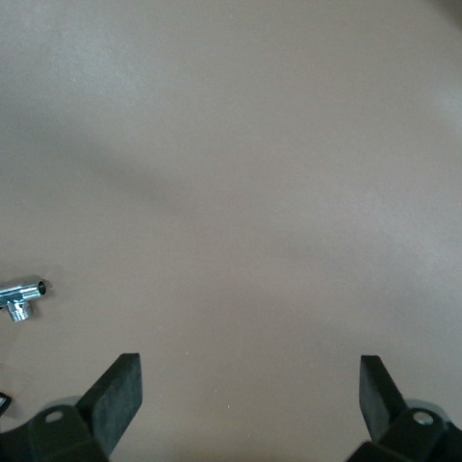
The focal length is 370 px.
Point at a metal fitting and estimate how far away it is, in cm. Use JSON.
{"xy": [12, 297], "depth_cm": 37.3}
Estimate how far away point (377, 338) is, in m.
0.446
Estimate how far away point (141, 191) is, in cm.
38.3
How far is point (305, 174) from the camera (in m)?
0.398
